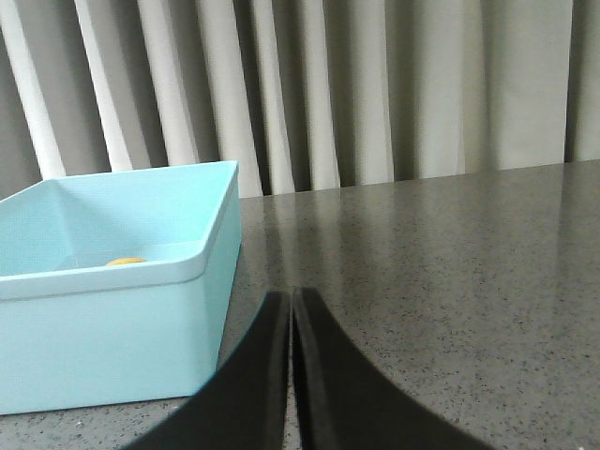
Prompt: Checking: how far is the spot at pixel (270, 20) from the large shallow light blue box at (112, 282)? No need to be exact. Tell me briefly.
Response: About 539 mm apart.

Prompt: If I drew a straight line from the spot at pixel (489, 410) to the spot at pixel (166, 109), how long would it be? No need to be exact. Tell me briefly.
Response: 630 mm or so.

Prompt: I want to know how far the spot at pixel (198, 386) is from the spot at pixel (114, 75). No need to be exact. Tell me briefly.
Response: About 569 mm apart.

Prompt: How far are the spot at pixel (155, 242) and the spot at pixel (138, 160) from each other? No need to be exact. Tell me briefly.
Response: It's about 227 mm.

